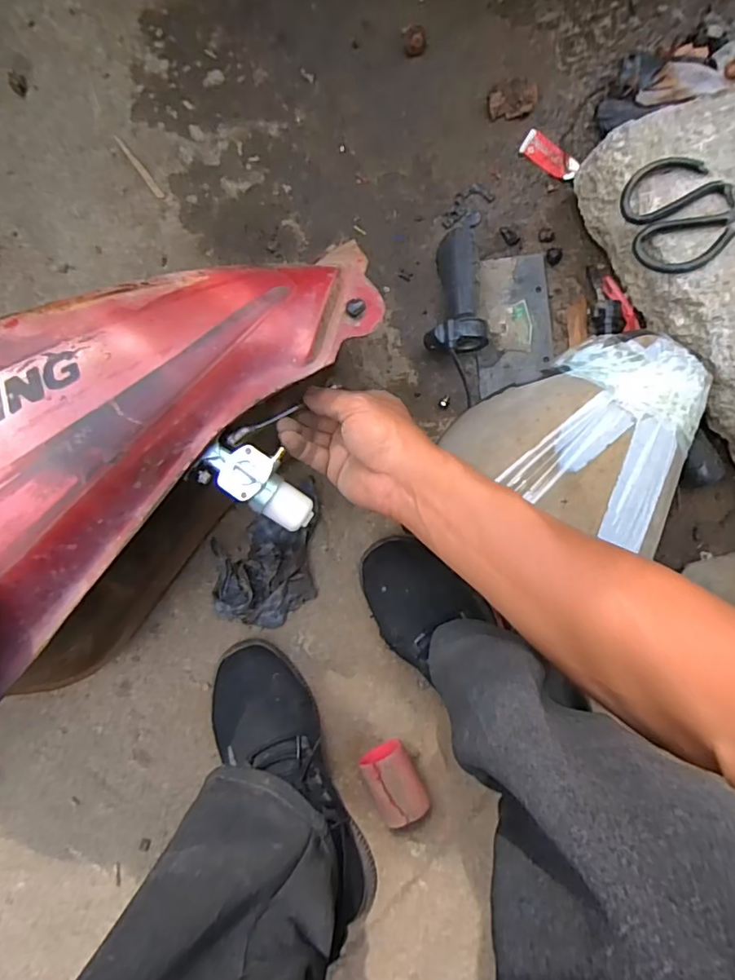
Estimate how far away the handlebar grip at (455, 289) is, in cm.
59.3
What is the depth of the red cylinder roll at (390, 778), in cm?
56.7
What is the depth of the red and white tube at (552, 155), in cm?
63.2
